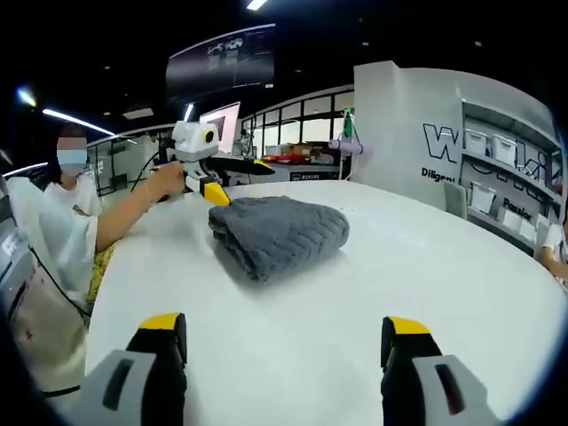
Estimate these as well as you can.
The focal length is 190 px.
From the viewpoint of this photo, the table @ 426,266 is 26 centimeters away.
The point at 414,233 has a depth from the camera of 40 centimeters.
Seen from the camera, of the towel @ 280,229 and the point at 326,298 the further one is the towel @ 280,229.
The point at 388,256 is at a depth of 30 centimeters.
